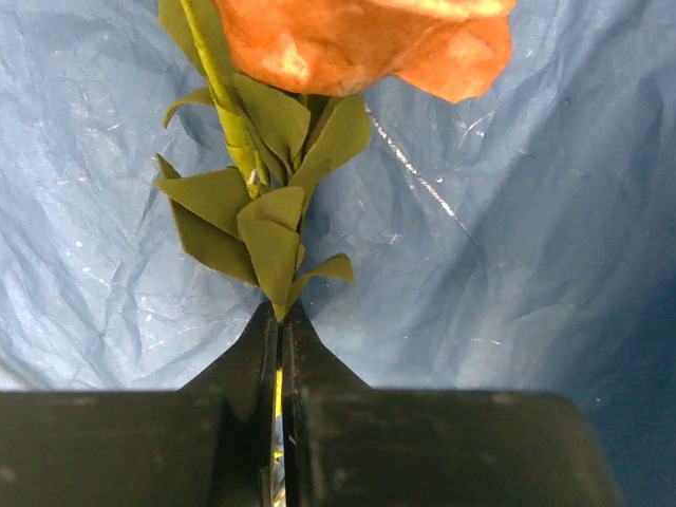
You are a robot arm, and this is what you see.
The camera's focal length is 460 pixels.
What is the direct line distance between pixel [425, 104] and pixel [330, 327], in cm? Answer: approx. 7.4cm
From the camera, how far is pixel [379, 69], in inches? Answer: approx. 2.8in
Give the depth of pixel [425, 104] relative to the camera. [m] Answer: approx. 0.109m
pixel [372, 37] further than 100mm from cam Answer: no
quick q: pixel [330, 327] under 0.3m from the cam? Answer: yes
